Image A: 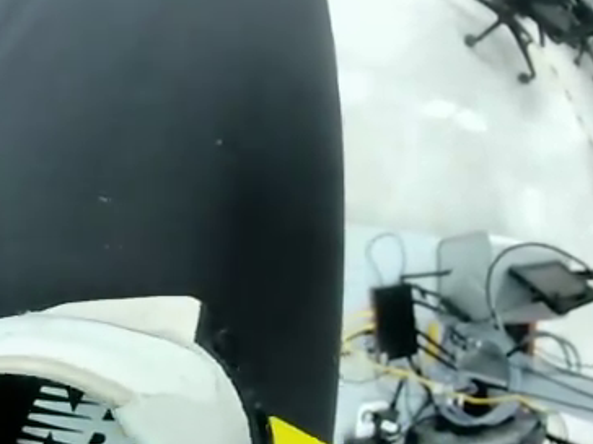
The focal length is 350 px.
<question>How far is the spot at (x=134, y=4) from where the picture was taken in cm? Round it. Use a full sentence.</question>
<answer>The spot at (x=134, y=4) lies at roughly 18 cm from the camera.</answer>
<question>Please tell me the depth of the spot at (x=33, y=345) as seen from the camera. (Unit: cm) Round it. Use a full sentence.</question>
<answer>From the lens, the spot at (x=33, y=345) is about 6 cm away.</answer>
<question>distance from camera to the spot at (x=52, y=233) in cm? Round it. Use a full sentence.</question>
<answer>Relative to the camera, the spot at (x=52, y=233) sits at a depth of 14 cm.</answer>
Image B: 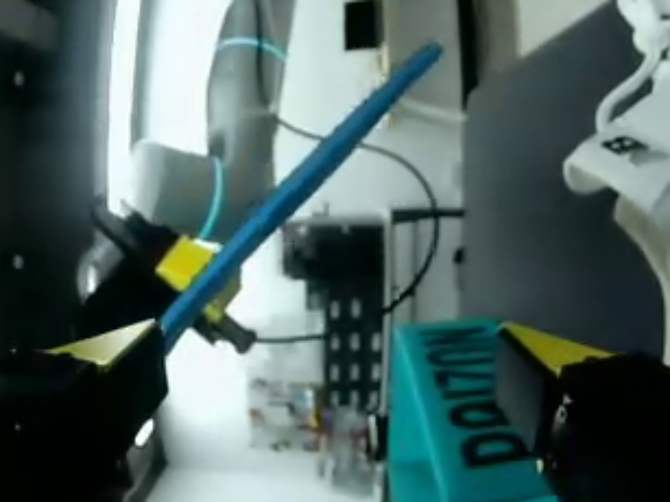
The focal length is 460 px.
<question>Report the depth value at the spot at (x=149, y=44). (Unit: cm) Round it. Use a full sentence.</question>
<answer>The spot at (x=149, y=44) appears at a camera distance of 298 cm.</answer>
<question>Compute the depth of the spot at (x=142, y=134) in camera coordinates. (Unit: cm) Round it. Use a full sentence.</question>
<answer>The estimated depth of the spot at (x=142, y=134) from the camera is 312 cm.</answer>
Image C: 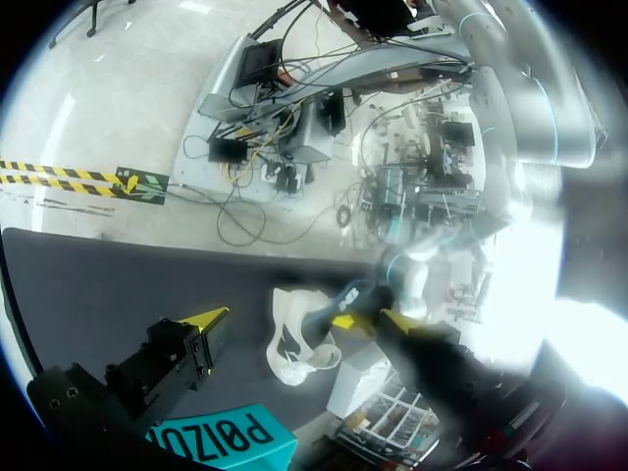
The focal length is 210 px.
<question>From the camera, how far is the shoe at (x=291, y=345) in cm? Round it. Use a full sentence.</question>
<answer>Looking through the camera, the shoe at (x=291, y=345) is about 39 cm away.</answer>
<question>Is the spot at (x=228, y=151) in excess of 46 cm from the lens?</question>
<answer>Yes.</answer>
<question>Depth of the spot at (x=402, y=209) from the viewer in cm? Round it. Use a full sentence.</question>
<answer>The distance between the lens and the spot at (x=402, y=209) is 204 cm.</answer>
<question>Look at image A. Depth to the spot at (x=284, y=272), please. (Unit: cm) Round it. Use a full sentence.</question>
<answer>The distance between the lens and the spot at (x=284, y=272) is 17 cm.</answer>
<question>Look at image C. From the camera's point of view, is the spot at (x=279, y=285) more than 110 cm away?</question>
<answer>No.</answer>
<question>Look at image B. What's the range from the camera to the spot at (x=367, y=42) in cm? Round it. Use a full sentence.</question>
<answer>The distance from the camera to the spot at (x=367, y=42) is 268 cm.</answer>
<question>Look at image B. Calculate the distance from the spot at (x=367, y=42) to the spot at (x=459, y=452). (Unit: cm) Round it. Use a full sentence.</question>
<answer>Taking depth into account, the spot at (x=367, y=42) and the spot at (x=459, y=452) are 273 cm apart.</answer>
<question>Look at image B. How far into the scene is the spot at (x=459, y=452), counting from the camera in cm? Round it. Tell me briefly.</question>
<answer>The scene depth at the spot at (x=459, y=452) is 39 cm.</answer>
